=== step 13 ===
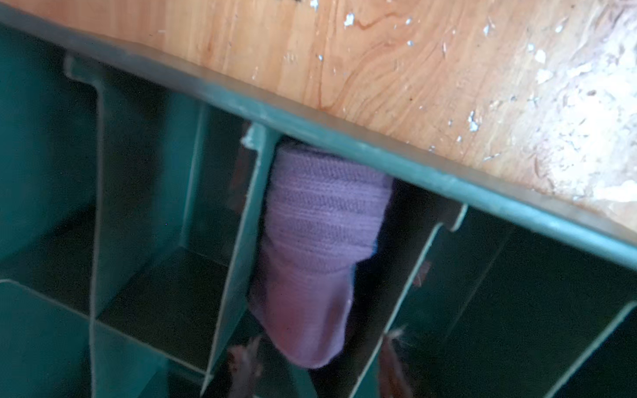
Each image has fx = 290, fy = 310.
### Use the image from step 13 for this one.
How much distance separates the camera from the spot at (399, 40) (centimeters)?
13.6

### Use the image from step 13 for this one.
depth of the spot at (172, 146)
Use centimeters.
15.0

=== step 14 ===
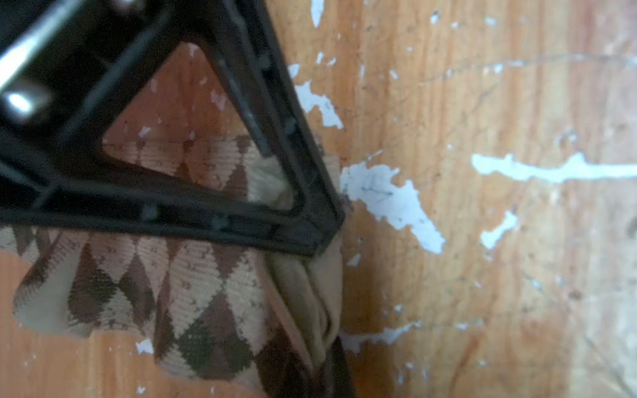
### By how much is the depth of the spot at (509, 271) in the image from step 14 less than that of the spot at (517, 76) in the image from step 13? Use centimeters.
5.6

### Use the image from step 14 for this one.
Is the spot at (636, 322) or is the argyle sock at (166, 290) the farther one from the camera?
argyle sock at (166, 290)

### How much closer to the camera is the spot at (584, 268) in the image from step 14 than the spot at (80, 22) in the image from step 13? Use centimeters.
9.0

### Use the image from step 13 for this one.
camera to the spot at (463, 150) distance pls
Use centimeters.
14.8

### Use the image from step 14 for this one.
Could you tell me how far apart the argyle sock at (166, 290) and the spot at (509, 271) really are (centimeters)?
11.4

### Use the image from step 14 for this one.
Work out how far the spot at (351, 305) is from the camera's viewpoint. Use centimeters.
9.7

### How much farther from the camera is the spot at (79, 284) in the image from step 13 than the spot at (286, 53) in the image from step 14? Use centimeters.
4.3

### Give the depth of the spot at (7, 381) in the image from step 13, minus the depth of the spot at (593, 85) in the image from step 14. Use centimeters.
9.6

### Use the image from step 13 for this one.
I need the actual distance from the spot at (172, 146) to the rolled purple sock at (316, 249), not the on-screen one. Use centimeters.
9.6

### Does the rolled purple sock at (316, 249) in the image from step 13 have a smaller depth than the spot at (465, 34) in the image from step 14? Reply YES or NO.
NO

